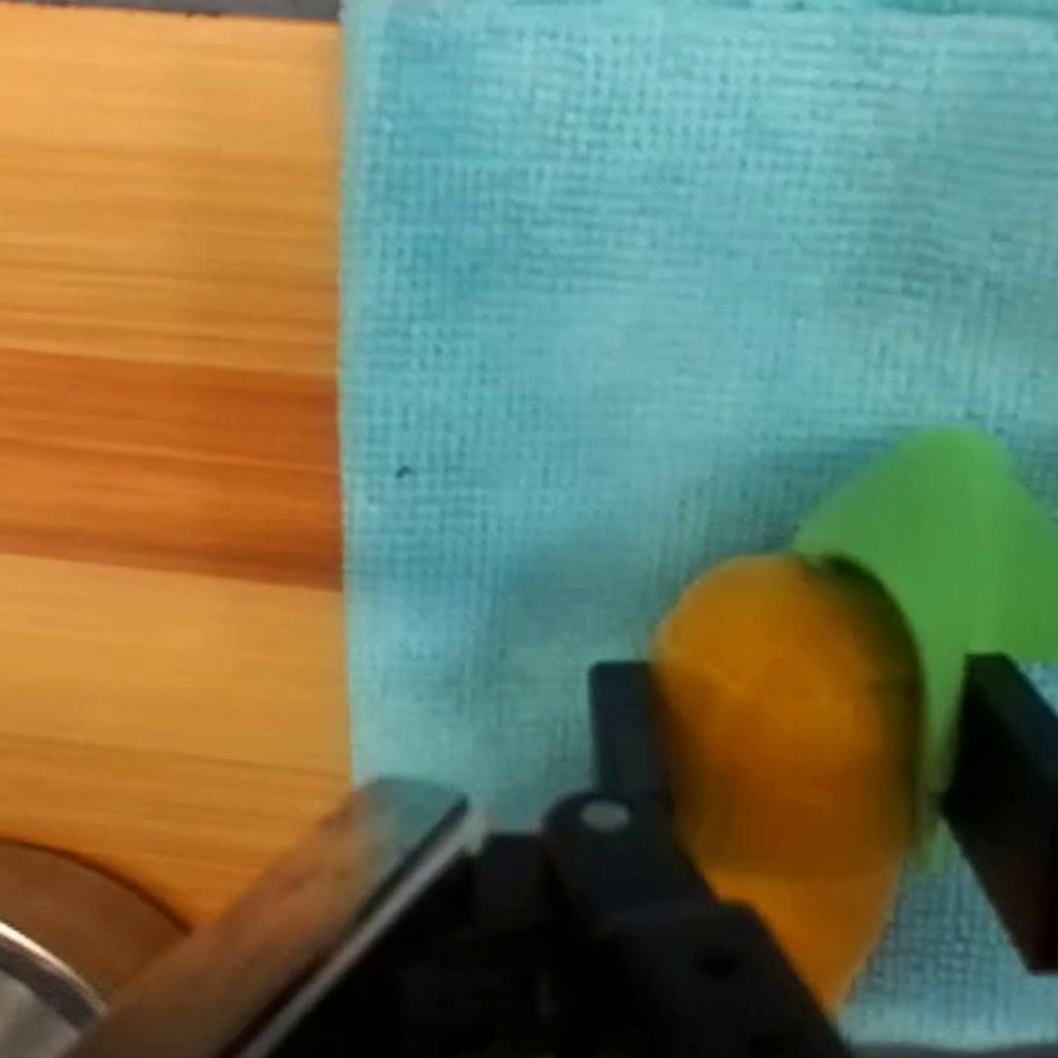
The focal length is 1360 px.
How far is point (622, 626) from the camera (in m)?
0.187
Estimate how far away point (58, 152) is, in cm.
18.3
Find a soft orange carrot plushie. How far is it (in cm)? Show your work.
Pixel: (787, 676)
Endpoints: (765, 555), (841, 1003)
Apparent size = √((841 - 765)² + (1003 - 555)²) = 454 px
Actual size ≈ 5.4 cm
Distance = focal length × actual size / apparent size = 1360 × 5.4 / 454 = 16.2 cm
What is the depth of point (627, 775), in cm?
13.3
